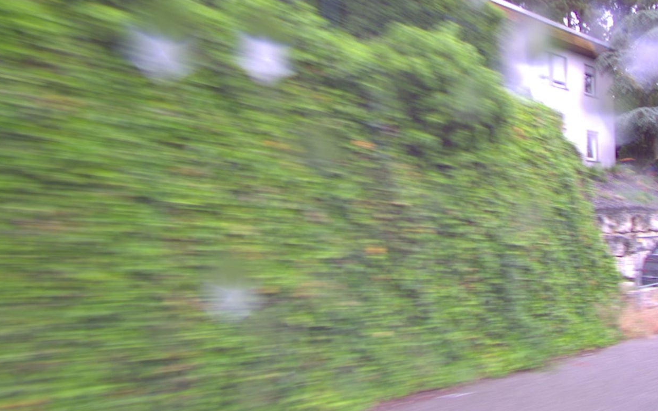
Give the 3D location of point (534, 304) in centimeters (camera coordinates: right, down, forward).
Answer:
(254, 118, 623)

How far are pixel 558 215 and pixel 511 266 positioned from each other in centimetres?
170

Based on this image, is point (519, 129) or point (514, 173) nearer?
point (514, 173)

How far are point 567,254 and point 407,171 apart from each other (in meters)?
3.31

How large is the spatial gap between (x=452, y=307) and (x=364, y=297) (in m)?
1.08

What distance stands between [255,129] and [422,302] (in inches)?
88.4

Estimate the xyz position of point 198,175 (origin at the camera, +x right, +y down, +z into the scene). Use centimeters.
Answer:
(-101, -22, 425)

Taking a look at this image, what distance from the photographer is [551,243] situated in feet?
22.3

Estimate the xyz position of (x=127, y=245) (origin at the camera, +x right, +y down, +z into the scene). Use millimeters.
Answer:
(-1352, 266, 3696)

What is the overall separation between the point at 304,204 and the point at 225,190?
2.34 ft

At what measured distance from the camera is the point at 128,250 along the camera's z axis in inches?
144

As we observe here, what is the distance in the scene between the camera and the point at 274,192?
454 centimetres

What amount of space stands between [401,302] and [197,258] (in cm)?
202

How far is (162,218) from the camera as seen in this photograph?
4.00m

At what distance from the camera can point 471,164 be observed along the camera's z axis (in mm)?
6376

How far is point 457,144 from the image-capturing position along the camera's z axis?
6.21 meters

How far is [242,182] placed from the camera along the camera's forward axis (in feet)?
14.5

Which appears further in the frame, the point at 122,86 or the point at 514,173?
the point at 514,173

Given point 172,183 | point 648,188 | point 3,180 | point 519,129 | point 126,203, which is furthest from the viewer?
point 648,188

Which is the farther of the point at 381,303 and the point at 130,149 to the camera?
the point at 381,303

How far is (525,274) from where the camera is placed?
6326 mm

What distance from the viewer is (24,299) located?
10.9 feet

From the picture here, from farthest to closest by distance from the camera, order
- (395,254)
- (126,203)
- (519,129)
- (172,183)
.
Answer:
(519,129)
(395,254)
(172,183)
(126,203)
